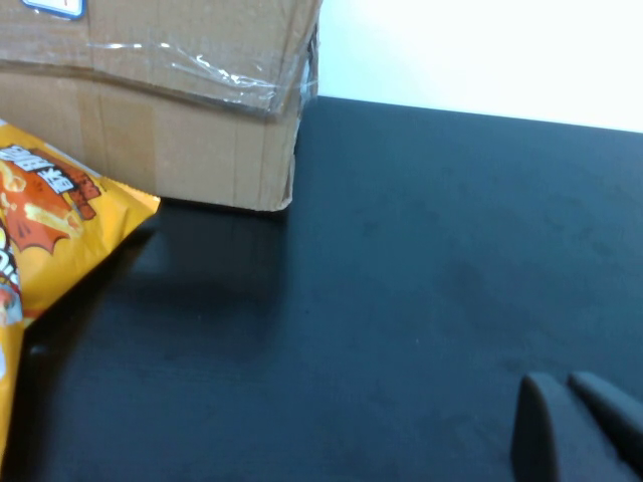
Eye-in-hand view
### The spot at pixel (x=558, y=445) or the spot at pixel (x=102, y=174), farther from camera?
spot at pixel (x=102, y=174)

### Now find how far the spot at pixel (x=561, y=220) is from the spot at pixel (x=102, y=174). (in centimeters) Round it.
31

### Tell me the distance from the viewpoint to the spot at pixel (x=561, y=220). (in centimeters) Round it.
43

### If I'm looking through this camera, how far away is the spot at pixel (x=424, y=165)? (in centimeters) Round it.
46

